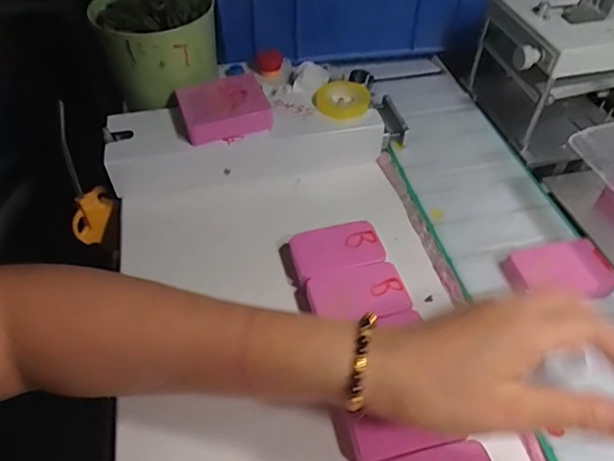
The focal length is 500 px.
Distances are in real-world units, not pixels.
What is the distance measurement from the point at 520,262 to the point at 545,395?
6.96 inches

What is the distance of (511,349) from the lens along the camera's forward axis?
0.23 meters

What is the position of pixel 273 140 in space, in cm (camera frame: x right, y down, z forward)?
(-3.1, -8.4, 46.5)

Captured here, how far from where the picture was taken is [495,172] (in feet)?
1.57

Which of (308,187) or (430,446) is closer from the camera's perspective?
(430,446)

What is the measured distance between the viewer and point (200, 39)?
46.7cm

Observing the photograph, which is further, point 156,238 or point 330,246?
point 156,238

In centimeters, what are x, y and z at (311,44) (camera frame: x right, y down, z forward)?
(0.6, -23.0, 61.9)

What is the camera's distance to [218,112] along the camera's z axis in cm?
44.5

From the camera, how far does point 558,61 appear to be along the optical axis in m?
0.43

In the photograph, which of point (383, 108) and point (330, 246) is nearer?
point (330, 246)

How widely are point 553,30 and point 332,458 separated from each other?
418mm

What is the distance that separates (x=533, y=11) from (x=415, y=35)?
176 mm

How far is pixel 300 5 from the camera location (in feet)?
1.86

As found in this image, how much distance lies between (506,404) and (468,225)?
22.2cm

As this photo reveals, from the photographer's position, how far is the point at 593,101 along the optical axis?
0.56m

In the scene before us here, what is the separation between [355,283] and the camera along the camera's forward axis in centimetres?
37.4

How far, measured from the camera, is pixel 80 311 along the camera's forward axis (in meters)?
0.26

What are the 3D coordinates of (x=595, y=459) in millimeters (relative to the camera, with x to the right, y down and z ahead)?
(175, 139, 302)

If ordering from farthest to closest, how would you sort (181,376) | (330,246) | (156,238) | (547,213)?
(156,238) → (547,213) → (330,246) → (181,376)

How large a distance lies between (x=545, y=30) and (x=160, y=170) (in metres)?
0.38

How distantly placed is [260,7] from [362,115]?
0.19 m

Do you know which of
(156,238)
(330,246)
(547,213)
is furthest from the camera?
(156,238)
